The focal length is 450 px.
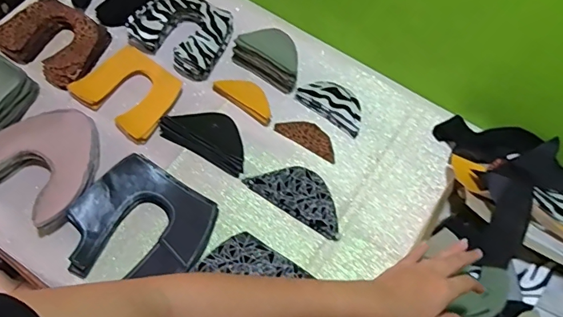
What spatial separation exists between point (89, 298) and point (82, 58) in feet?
1.817

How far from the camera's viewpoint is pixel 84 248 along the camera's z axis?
587mm

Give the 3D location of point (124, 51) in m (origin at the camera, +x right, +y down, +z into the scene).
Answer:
(-0.269, -0.183, 0.758)

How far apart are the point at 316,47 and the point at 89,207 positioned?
471mm

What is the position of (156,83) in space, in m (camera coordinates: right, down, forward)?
(-0.207, -0.123, 0.739)

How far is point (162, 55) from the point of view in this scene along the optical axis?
805mm

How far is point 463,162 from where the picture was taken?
0.671 meters

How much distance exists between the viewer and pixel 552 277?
0.605 metres

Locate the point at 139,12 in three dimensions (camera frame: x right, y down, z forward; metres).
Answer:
(-0.243, -0.248, 0.764)

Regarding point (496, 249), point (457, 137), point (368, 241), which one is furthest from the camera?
point (457, 137)

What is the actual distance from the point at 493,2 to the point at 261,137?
1.194 feet

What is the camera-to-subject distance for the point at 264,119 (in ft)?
2.404

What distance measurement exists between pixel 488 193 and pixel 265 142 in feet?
1.063

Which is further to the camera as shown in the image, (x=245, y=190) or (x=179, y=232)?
(x=245, y=190)

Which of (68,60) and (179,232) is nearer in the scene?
(179,232)

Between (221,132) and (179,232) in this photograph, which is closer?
(179,232)

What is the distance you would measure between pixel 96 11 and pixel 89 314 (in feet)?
2.204

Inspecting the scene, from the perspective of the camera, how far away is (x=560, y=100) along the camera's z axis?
2.192 ft

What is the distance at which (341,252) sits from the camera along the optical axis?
0.655 m

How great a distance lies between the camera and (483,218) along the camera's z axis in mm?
594

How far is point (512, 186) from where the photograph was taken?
59.2cm

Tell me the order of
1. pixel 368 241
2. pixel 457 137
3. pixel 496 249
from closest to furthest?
pixel 496 249, pixel 368 241, pixel 457 137

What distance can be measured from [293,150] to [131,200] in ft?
0.865
